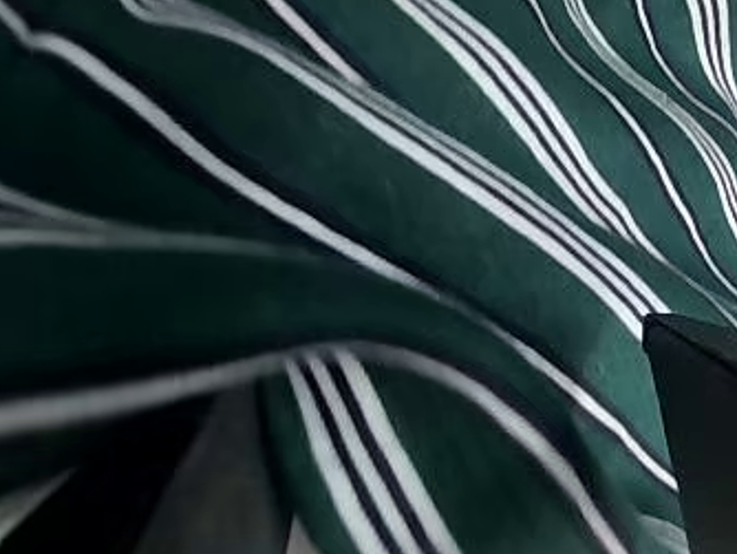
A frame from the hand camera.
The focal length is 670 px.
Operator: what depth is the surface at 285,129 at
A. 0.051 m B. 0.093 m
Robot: B
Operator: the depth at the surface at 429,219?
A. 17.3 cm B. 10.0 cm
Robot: B
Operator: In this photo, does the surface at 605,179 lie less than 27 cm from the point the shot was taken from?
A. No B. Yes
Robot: B
